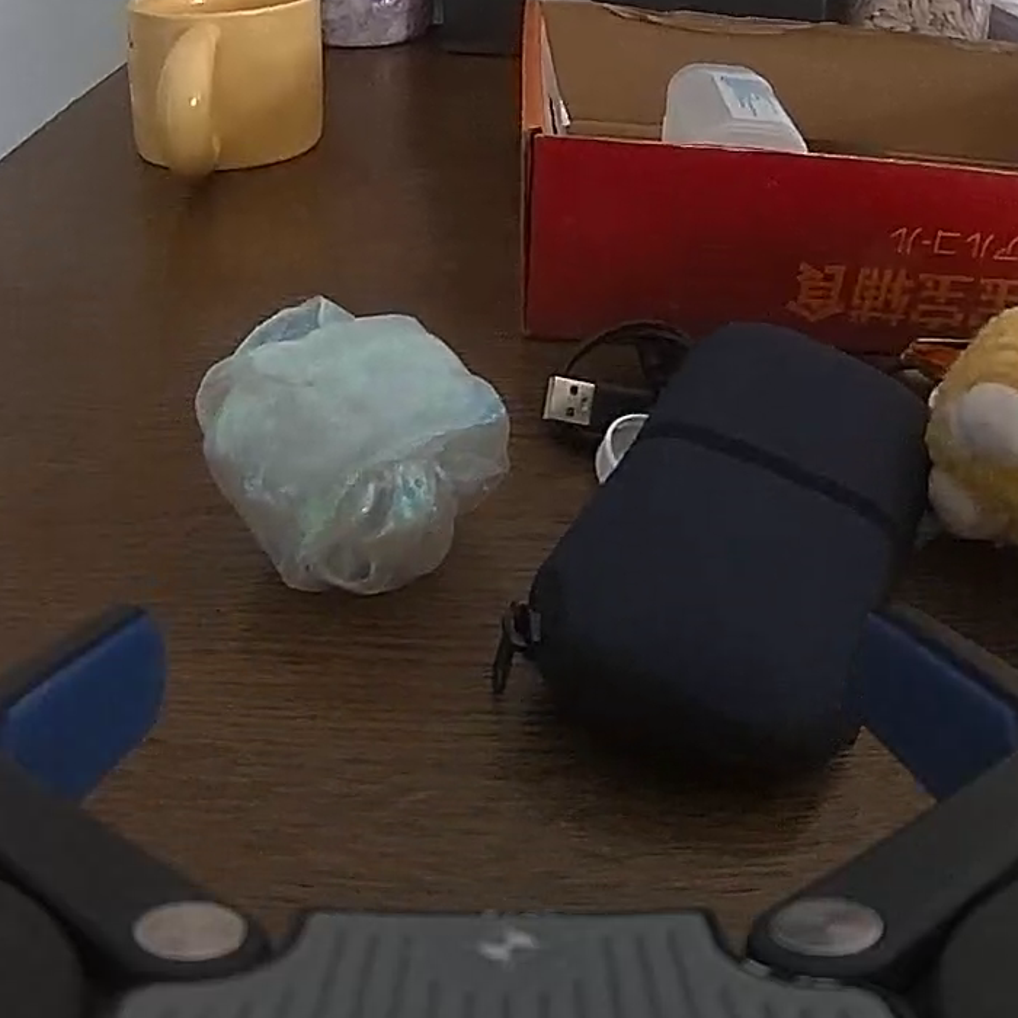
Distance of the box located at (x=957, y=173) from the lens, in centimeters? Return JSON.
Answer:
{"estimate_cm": 32.0}
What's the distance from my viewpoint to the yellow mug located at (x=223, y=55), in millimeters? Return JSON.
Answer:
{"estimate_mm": 462}
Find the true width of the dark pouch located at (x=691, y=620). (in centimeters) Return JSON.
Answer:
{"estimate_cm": 6.7}
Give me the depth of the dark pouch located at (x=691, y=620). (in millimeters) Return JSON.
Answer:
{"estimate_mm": 202}
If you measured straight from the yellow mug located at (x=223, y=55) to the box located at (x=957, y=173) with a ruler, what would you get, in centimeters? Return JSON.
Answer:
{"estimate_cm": 31.4}
